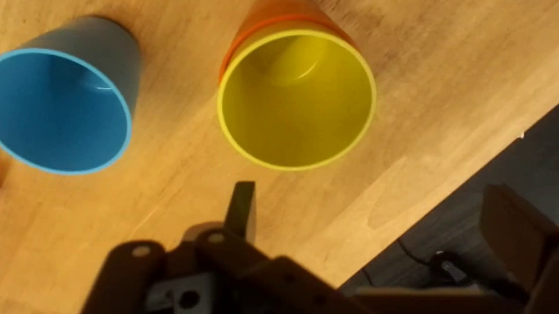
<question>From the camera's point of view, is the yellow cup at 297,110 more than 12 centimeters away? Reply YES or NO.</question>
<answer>YES</answer>
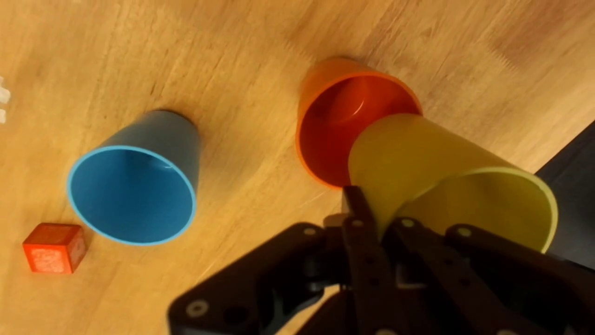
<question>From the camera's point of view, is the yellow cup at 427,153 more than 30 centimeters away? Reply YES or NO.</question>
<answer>NO</answer>
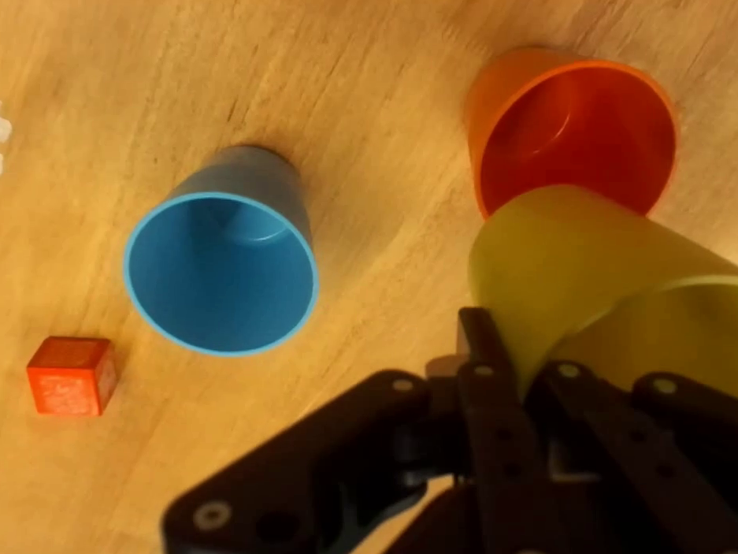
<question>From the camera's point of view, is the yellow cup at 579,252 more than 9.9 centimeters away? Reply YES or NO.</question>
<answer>YES</answer>
